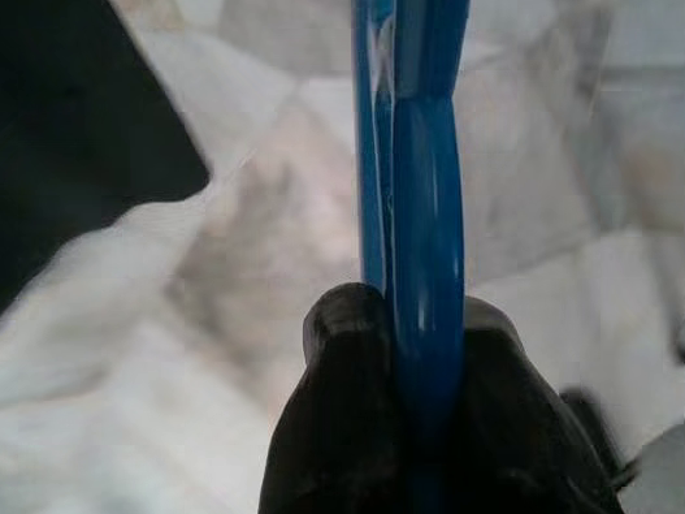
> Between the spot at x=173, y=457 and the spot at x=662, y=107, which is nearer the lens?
The spot at x=173, y=457
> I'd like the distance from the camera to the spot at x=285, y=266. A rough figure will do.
74 centimetres
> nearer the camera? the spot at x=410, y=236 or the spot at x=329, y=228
The spot at x=410, y=236
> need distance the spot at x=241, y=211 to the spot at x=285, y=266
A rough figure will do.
10 centimetres
